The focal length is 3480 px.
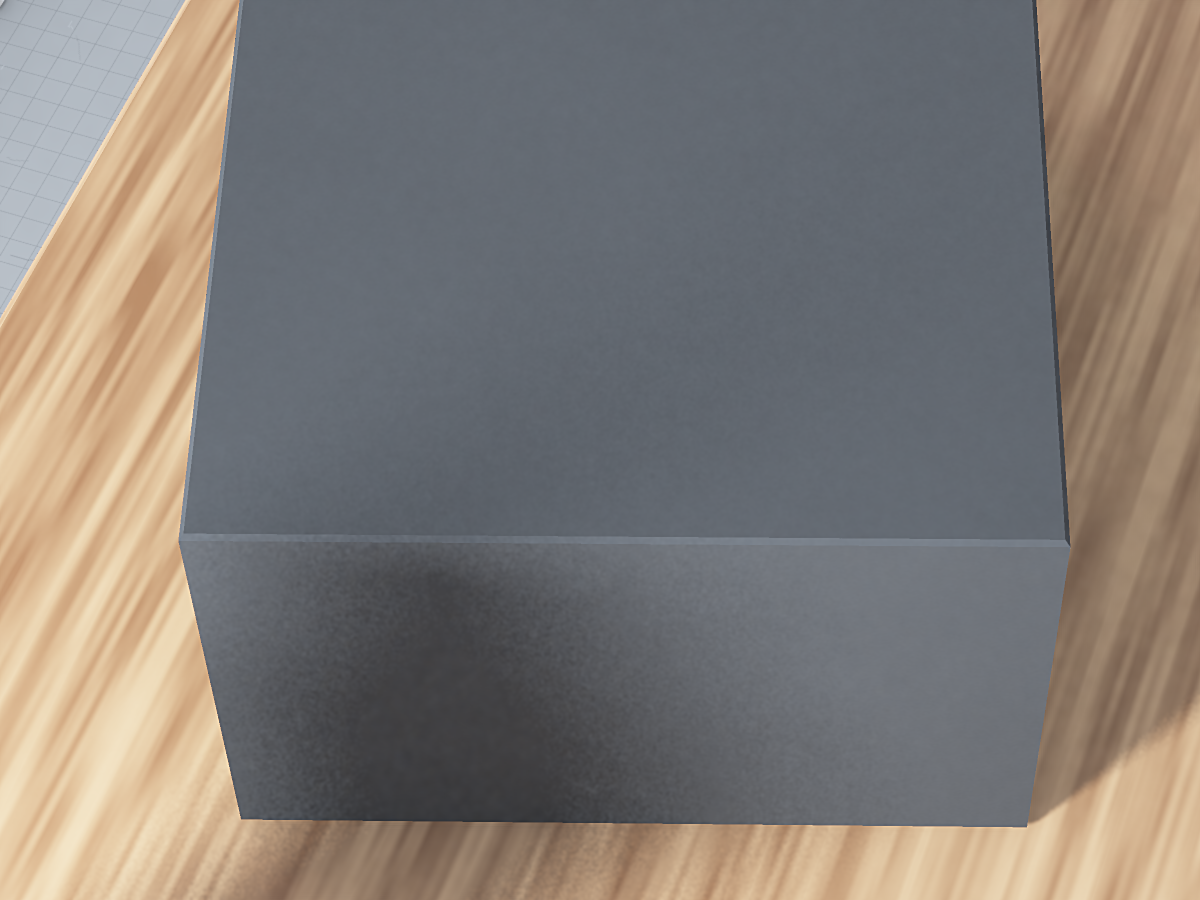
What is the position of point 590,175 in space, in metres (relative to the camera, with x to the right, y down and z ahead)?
(-0.002, -0.045, 0.565)

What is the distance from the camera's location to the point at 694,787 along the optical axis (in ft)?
1.92

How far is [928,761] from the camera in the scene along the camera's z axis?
1.889 ft

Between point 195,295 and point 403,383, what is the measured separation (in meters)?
0.13

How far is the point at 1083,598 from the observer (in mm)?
620

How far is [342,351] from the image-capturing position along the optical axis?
0.55m

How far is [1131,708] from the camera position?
607 mm

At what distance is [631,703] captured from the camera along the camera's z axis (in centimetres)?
56.3

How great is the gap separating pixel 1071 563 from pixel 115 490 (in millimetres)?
174

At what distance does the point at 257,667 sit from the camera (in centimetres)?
55.7

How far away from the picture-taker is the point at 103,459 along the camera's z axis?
64.3 centimetres

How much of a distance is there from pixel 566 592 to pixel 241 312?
69mm

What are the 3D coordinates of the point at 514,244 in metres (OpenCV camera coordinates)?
(-0.014, -0.033, 0.557)

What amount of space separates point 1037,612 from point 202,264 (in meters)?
0.20

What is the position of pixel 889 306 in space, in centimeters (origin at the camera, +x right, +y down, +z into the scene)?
(4.6, -2.3, 54.8)

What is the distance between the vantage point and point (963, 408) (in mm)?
537

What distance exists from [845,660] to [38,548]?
0.16 m

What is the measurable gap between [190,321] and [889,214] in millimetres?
161
